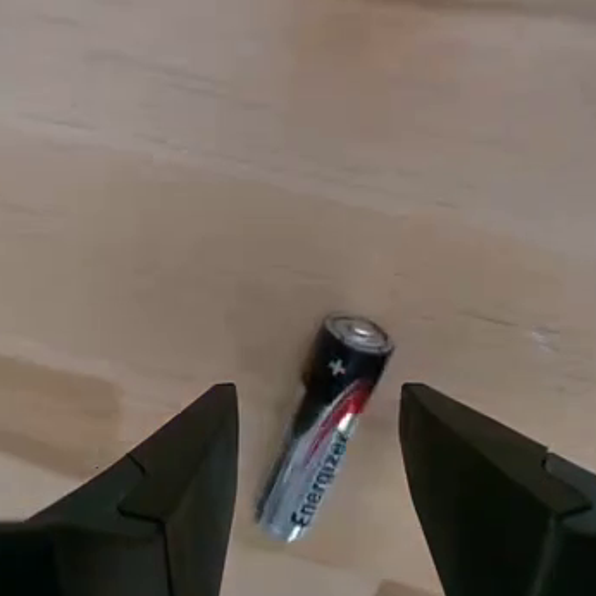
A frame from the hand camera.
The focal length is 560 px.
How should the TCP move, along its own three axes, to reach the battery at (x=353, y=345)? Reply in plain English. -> 0.5 cm to the right, 1.1 cm up and 0.4 cm forward in the hand's frame.
